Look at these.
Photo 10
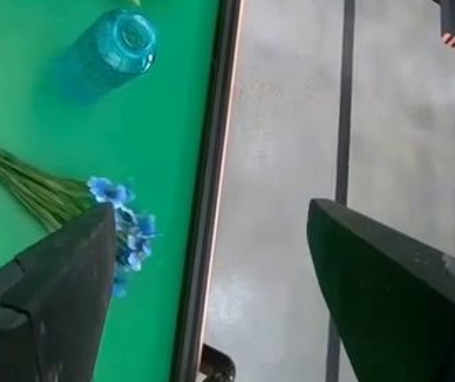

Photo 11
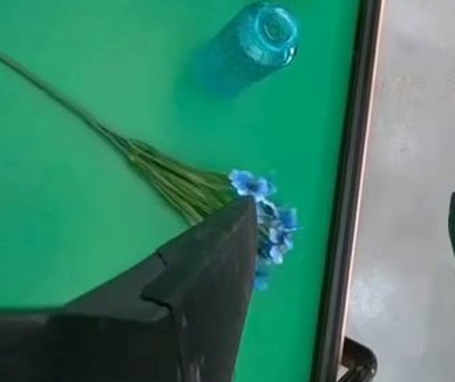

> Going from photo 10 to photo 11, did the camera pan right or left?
left
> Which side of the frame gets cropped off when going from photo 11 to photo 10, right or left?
left
